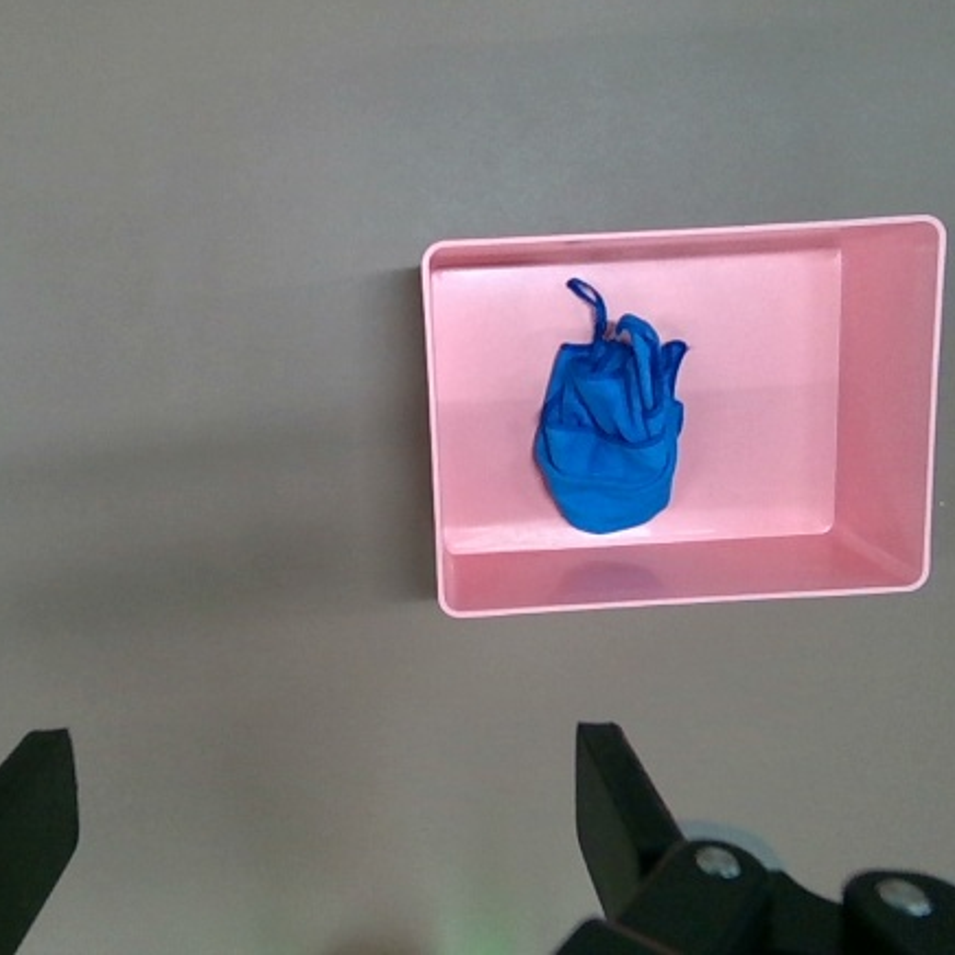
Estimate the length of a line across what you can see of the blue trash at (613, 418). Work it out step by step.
True size ~ 16.2 cm
Edges: (589, 530), (635, 316)
Size in the image = sqrt((635 - 589)**2 + (530 - 316)**2) = 219 px
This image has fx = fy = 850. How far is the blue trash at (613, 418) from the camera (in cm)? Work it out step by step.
Depth = focal length * true size / size in the image = 850 * 16.2 / 219 = 62.9 cm
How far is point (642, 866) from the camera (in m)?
0.113
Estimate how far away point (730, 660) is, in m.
0.666
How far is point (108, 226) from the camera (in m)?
0.611
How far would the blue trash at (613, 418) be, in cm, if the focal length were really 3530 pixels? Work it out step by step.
Depth = focal length * true size / size in the image = 3530 * 16.2 / 219 = 261.1 cm
